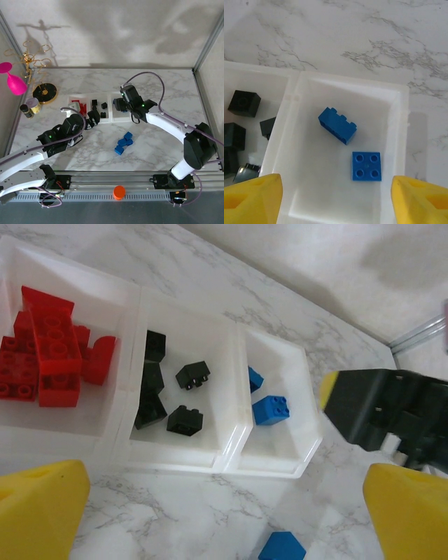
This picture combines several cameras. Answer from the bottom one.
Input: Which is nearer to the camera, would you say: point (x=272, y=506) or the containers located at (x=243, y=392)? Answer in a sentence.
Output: In the comparison between point (x=272, y=506) and the containers located at (x=243, y=392), the closer to the camera is the containers located at (x=243, y=392).
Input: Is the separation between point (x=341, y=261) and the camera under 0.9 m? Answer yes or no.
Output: Yes.
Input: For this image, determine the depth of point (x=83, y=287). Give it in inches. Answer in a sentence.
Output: Relative to the camera, point (x=83, y=287) sits at a depth of 10.8 in.
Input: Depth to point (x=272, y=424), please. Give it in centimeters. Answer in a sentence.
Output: Point (x=272, y=424) has a depth from the camera of 40.9 cm.
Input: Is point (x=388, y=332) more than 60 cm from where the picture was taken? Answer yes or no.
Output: Yes.
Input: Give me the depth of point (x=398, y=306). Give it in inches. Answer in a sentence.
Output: Relative to the camera, point (x=398, y=306) sits at a depth of 26.5 in.
